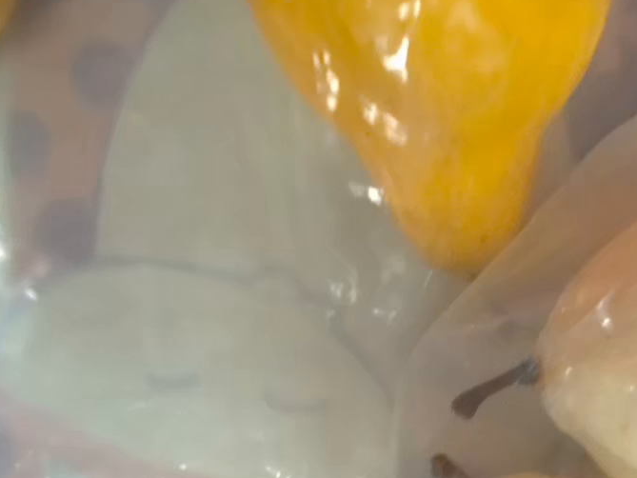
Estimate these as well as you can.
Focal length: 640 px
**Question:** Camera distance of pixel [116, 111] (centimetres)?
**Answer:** 17.3 cm

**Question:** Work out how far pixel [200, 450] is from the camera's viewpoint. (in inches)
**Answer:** 6.6 in

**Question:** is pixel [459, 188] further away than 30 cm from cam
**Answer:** nope

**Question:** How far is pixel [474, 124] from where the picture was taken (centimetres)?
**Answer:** 11.5 cm

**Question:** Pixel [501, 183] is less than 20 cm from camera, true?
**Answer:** yep

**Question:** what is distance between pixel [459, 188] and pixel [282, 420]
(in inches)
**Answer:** 3.0 in

